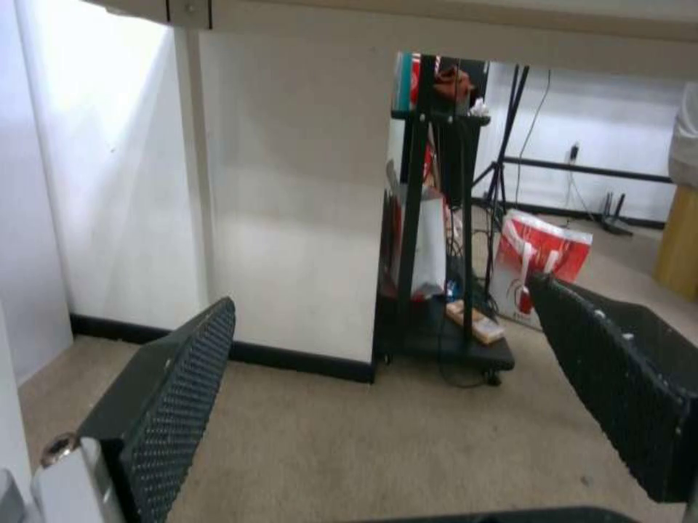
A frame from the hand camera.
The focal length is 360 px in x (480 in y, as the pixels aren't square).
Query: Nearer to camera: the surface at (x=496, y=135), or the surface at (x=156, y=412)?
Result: surface at (x=156, y=412)
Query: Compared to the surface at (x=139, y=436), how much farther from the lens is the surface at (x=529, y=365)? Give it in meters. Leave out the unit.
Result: 1.074
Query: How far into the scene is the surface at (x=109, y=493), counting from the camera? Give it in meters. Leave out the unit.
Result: 0.063
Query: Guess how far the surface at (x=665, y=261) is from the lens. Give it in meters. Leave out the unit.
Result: 1.847
